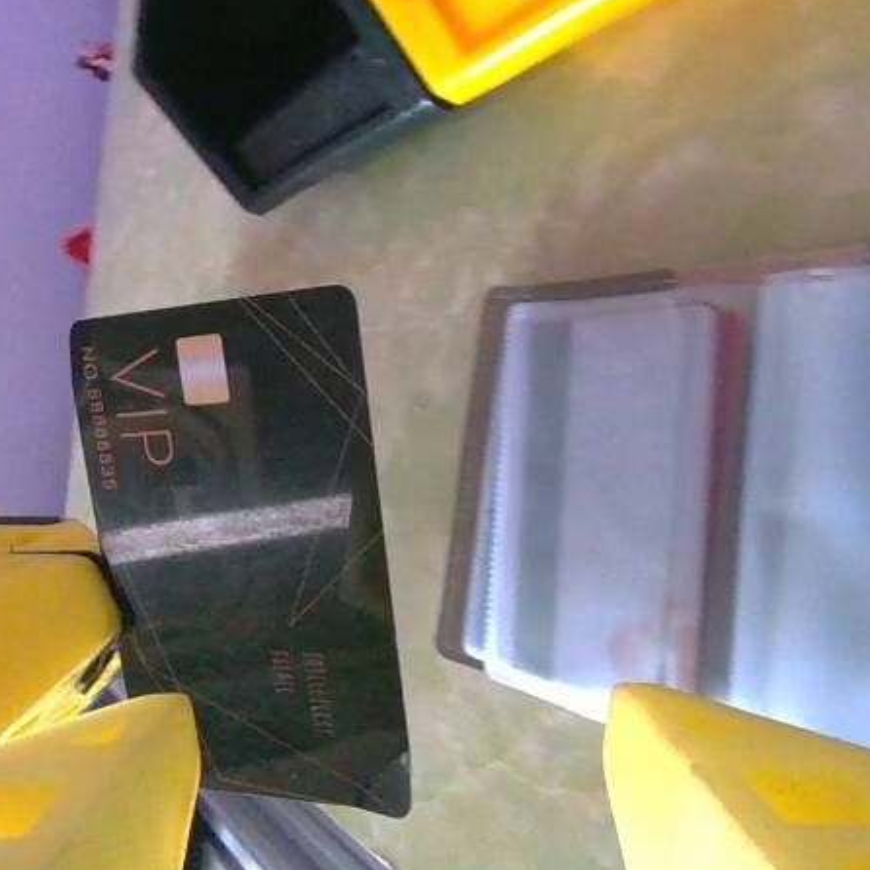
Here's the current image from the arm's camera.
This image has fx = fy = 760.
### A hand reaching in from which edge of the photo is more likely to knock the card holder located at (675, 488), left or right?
right

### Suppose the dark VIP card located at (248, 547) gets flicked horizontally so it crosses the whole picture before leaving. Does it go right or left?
right

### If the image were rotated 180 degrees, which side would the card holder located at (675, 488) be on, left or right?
left

